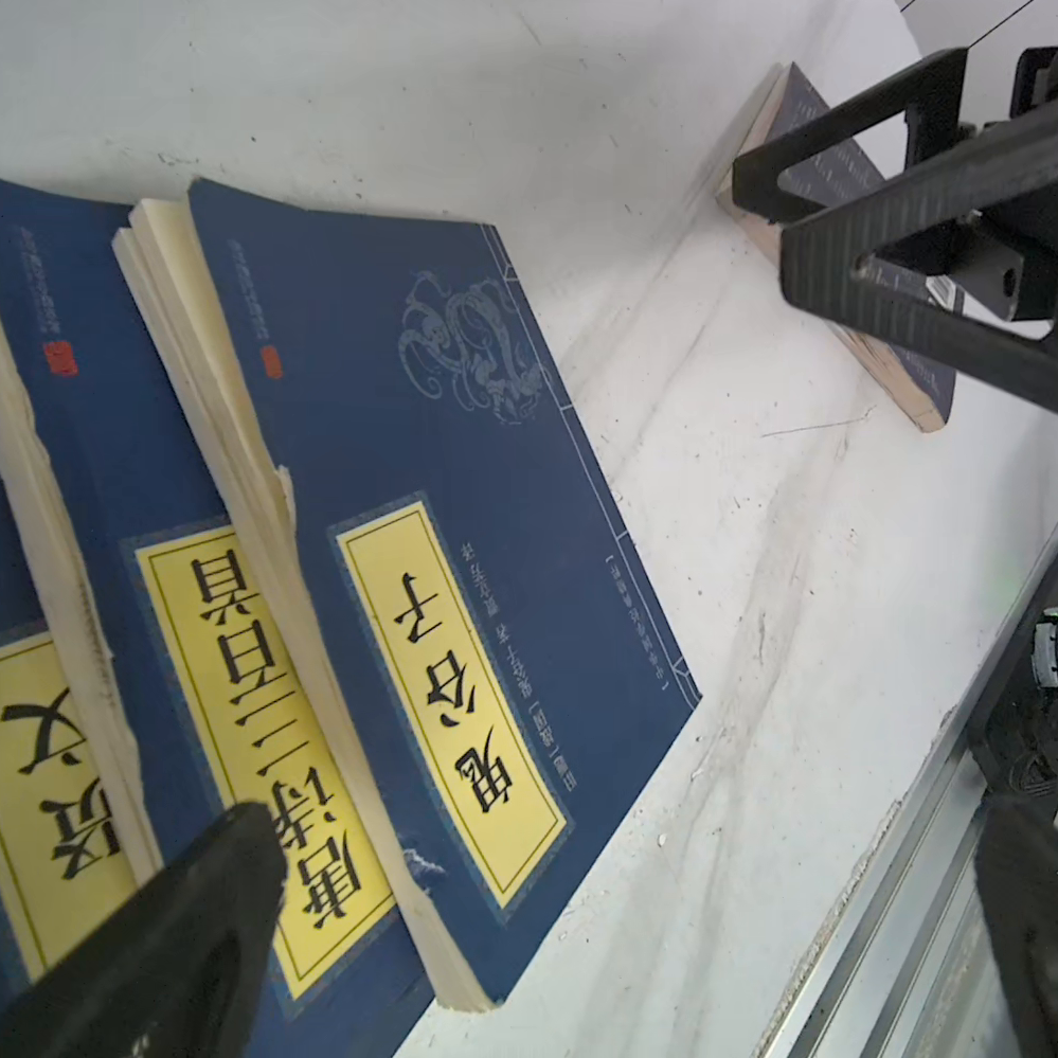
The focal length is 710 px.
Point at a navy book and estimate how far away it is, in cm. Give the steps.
Pixel: (512, 671)
Endpoints: (340, 213), (586, 870)
Size in pixels = √((586 - 340)² + (870 - 213)²) = 702 px
True size ≈ 18.3 cm
Depth = focal length × true size / size in pixels = 710 × 18.3 / 702 = 18.5 cm
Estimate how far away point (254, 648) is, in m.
0.159
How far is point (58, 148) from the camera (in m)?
0.197
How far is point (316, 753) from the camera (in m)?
0.163
